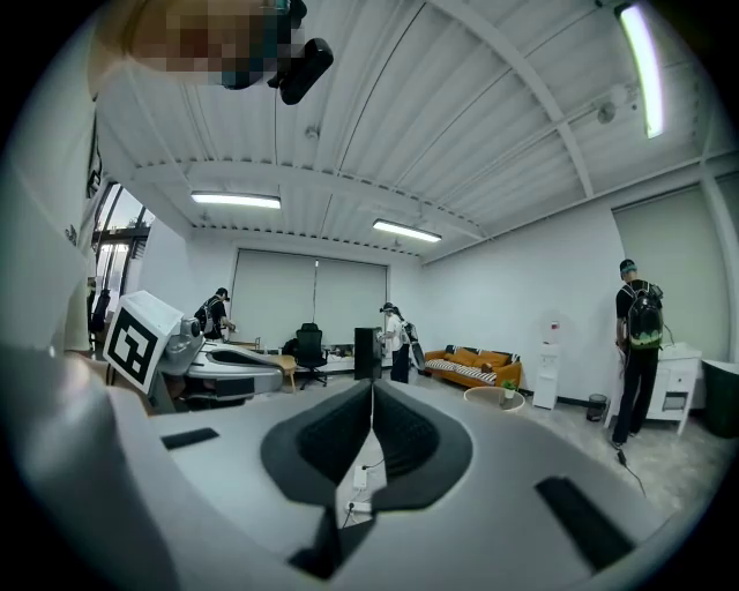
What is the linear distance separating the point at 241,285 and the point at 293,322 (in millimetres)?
1451

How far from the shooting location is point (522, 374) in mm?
2241

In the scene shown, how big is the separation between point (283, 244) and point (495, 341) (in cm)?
485.2

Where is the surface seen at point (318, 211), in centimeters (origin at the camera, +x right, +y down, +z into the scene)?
(-93.3, -143.4, 275.2)

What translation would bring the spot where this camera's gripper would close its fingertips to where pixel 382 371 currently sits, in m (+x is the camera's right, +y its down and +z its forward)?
(0.256, 1.807, 3.971)

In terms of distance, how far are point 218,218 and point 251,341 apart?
2.640 m

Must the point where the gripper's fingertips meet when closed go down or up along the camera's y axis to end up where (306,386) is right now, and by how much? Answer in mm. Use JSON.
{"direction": "down", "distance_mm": 1657}

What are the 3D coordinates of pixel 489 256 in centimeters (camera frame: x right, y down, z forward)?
(232.7, -77.3, 307.7)

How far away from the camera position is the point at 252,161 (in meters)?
1.536

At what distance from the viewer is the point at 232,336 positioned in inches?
124.52

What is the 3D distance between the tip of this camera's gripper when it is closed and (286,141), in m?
2.268

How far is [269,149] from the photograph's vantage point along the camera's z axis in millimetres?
1428

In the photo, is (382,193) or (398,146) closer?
(398,146)

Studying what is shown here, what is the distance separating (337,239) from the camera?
390.7 centimetres

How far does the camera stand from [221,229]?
310.5 cm

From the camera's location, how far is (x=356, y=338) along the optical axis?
3.507m

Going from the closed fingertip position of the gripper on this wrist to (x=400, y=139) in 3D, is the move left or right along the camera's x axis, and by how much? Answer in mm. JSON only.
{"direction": "right", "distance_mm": 281}

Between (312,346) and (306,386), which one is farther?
(312,346)

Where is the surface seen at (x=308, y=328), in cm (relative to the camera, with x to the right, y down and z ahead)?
(-136.2, 70.7, 357.2)

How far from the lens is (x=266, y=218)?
2858mm

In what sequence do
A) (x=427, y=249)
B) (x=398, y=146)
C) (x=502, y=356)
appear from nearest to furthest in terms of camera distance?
(x=398, y=146) → (x=502, y=356) → (x=427, y=249)

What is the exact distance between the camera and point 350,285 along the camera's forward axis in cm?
432.3

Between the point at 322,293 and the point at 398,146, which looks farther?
the point at 322,293

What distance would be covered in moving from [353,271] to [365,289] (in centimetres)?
53.3

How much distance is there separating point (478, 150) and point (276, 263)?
4156 millimetres

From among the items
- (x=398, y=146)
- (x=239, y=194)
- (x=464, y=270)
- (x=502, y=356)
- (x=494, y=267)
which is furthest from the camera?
(x=464, y=270)

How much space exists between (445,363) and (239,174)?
4528 mm
